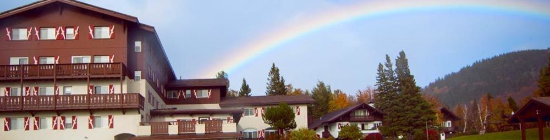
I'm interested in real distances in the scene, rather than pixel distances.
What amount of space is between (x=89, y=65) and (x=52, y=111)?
4.39 metres

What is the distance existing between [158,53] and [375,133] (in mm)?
26927

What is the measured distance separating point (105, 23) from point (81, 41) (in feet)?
7.38

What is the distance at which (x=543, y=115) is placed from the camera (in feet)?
116

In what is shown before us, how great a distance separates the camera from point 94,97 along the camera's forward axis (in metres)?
44.0

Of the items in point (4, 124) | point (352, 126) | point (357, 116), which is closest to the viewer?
point (4, 124)

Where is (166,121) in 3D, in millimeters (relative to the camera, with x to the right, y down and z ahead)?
(-8523, 4077, 47875)

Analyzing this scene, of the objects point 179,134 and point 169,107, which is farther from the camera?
point 169,107

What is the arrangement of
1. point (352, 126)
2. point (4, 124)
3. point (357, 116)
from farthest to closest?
point (357, 116) > point (352, 126) > point (4, 124)

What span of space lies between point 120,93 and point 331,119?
109 ft

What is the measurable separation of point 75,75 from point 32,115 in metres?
4.39

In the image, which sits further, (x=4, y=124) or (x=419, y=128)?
(x=419, y=128)

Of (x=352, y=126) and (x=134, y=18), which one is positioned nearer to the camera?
(x=134, y=18)

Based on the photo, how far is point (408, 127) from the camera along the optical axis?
71.5m

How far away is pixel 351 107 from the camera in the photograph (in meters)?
76.0

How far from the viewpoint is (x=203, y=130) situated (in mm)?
44688

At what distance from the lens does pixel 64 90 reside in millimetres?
45344

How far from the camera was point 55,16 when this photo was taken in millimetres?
46844

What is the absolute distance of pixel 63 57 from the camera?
45.9m

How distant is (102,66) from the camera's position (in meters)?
44.3

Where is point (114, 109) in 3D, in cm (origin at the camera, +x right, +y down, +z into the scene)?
(-1189, 293, 4488)

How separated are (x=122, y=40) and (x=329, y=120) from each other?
32.4 meters

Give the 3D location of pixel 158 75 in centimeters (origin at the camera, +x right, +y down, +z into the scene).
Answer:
(-1113, 52, 5781)
